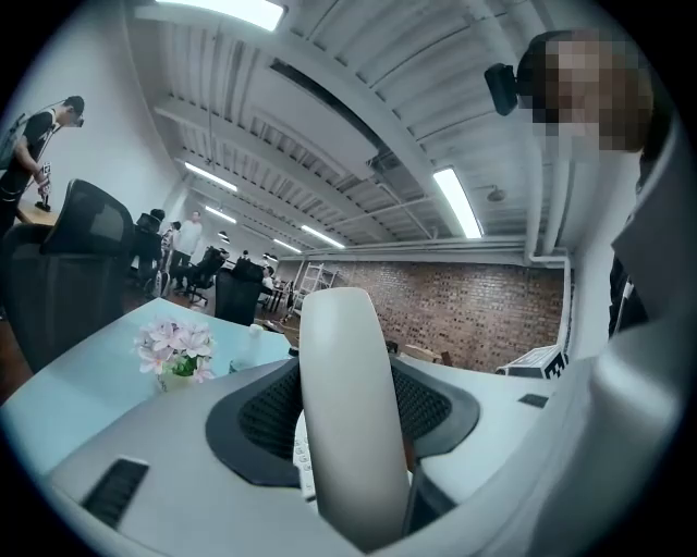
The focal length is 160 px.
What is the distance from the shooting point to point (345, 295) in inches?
4.18

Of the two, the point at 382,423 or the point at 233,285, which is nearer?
the point at 382,423

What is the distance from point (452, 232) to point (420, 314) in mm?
1623

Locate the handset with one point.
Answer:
[306, 460]

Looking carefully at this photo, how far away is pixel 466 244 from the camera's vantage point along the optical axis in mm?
2257

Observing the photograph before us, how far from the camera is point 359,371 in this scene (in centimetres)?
8.3

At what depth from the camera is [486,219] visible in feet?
6.766

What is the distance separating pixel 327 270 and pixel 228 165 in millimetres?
4138

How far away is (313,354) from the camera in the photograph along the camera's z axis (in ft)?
0.295

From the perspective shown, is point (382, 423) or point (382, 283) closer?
point (382, 423)

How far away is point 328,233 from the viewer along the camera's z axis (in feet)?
15.362

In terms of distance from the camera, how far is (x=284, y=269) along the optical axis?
5.490 m

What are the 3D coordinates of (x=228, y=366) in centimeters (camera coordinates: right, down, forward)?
(-41.6, 31.6, 45.9)

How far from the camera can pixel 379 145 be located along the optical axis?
4.996 feet

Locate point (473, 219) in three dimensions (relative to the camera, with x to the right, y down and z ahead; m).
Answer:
(1.411, -0.640, 1.528)

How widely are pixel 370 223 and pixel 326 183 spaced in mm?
1283

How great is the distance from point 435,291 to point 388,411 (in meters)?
3.329

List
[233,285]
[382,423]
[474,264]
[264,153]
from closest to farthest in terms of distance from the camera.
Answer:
[382,423] → [233,285] → [264,153] → [474,264]
